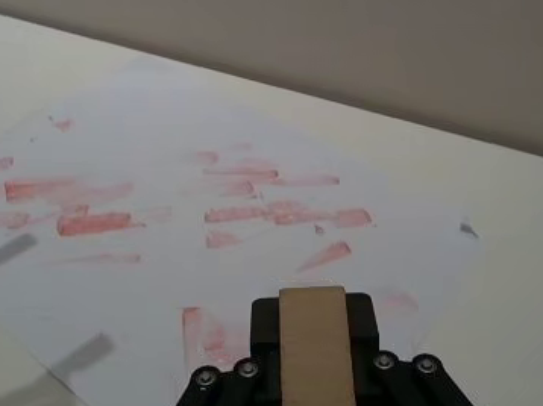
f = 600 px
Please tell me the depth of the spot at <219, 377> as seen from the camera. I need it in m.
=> 0.15 metres
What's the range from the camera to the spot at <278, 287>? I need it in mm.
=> 322 millimetres
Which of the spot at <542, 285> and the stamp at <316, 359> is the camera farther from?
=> the spot at <542, 285>
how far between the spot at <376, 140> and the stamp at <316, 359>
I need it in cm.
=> 27 centimetres
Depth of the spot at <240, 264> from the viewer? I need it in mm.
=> 332 millimetres
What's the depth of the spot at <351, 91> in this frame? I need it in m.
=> 0.42 metres
